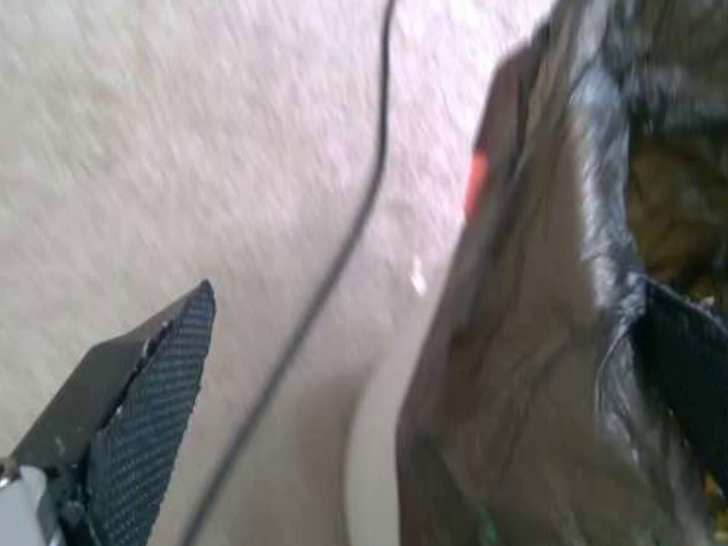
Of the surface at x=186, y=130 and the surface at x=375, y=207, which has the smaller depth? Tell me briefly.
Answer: The surface at x=186, y=130 is closer.
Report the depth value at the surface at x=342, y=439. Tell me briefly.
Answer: The surface at x=342, y=439 sits about 35.0 cm away.
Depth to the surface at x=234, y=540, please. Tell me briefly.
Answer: 29.1 cm.
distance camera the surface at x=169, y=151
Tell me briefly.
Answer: Estimated at 32.8 cm.
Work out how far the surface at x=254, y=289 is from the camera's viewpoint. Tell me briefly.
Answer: Roughly 34.0 cm.
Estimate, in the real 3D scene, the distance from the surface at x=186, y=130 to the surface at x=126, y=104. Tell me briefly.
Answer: My estimate is 3.9 cm.
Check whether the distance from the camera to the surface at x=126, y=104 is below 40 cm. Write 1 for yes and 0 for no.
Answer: 1
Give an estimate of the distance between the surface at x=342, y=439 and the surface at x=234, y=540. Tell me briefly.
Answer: Roughly 9.2 cm.
